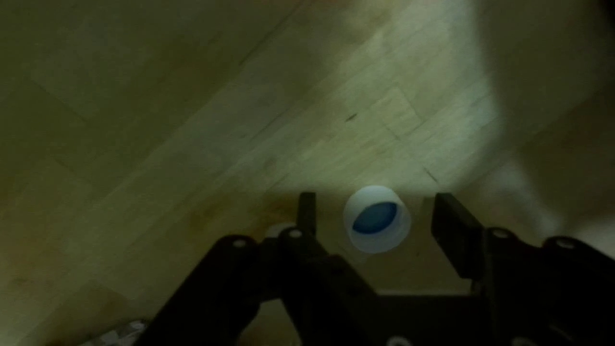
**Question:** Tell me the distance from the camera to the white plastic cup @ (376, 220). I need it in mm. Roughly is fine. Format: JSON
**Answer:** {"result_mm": 177}

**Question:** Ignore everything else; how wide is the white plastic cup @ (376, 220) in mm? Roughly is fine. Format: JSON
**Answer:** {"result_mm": 31}

